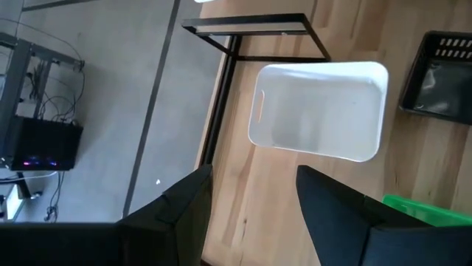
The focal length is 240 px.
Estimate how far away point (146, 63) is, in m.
2.156
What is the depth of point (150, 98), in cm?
205.4
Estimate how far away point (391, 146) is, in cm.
37.0
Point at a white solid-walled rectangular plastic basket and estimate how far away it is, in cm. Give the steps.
Location: (317, 111)
Edges: (311, 153), (324, 63)
Apparent size = √((324 − 311)² + (153 − 63)²) = 91 px
Actual size ≈ 15.6 cm
Depth = focal length × actual size ÷ apparent size = 240 × 15.6 ÷ 91 = 41.1 cm
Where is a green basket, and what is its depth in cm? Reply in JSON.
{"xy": [436, 216], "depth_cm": 31.1}
